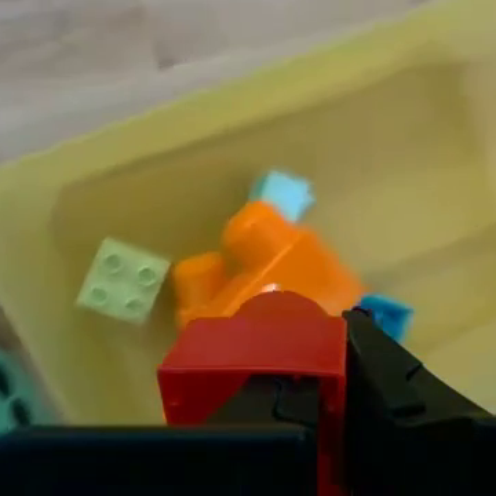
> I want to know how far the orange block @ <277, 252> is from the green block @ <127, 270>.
Just about 7.4 cm.
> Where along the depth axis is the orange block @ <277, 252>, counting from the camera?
Depth: 17.7 cm.
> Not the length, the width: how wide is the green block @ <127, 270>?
Close to 3.2 cm.
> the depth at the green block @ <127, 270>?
It's 20.4 cm away.
